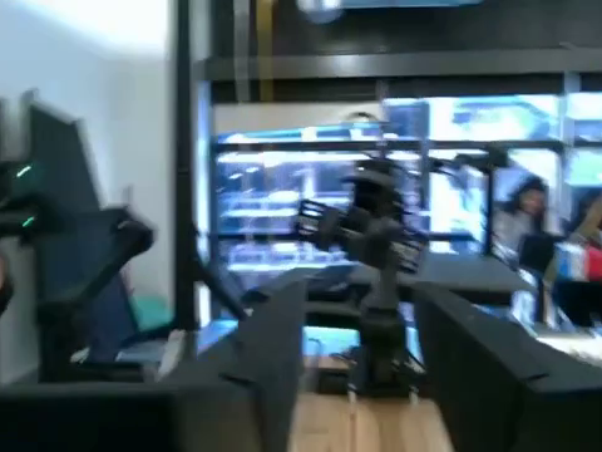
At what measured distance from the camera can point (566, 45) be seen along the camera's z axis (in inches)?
107.18

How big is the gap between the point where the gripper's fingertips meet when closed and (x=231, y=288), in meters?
0.679

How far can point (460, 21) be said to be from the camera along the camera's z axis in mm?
2832

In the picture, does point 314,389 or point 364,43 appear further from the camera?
point 364,43

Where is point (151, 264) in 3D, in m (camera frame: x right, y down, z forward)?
(-1.279, 0.328, 3.562)

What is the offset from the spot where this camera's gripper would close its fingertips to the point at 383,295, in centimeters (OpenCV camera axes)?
(13.1, 10.6, 61.4)

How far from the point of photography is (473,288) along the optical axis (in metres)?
0.971

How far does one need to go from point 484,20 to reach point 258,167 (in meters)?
1.965

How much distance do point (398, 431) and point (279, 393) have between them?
24.18 inches

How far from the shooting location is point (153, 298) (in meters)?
3.575

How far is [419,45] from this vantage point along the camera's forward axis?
2.893 meters

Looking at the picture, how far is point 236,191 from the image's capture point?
329.9 cm

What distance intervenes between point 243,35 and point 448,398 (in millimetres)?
3384

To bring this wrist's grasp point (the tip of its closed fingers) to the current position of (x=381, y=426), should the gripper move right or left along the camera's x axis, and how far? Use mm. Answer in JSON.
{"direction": "right", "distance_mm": 108}

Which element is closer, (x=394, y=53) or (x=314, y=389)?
(x=314, y=389)

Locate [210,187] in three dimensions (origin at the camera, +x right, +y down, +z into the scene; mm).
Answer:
(-726, -308, 3325)

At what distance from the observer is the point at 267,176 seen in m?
3.230

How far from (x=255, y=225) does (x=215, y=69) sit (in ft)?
4.075

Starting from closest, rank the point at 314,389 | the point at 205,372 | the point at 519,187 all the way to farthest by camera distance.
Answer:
1. the point at 205,372
2. the point at 314,389
3. the point at 519,187

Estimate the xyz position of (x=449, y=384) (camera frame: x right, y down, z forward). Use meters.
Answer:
(0.031, 0.034, 0.084)

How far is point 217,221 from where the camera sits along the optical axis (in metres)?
3.341

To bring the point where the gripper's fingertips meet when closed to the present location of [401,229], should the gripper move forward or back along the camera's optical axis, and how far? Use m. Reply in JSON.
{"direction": "forward", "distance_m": 0.414}

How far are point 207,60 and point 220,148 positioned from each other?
67.1 centimetres

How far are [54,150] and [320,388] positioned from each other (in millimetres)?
2276

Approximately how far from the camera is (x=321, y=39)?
2.999 m

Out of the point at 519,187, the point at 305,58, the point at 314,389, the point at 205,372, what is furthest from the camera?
the point at 305,58
